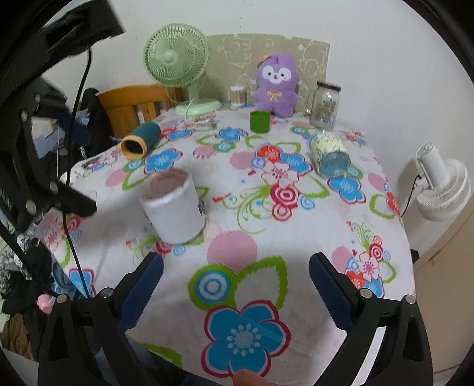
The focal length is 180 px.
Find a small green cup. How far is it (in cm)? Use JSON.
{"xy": [260, 121], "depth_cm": 40.2}
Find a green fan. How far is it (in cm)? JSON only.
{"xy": [174, 59], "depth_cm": 37.0}
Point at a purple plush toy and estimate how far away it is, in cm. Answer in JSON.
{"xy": [277, 84], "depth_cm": 45.4}
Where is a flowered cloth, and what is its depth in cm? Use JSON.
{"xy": [267, 208], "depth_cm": 25.4}
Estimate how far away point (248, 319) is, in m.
0.154
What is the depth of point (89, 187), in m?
0.302
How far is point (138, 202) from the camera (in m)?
0.269
